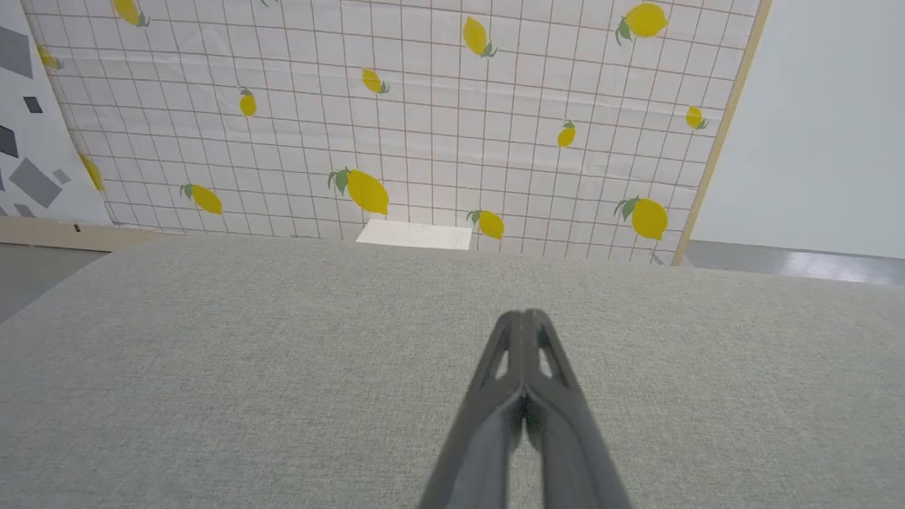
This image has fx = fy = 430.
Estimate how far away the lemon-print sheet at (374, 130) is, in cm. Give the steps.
Actual size ≈ 122.3 cm
Edge pixels: (71, 130), (717, 130)
Size in the image = 717 − 71 = 646 px
Distance from the camera = focal length × actual size / size in the image = 430 × 122.3 / 646 = 81.4 cm
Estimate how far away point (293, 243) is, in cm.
38.4
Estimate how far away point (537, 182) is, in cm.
84.5
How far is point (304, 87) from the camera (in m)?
0.750
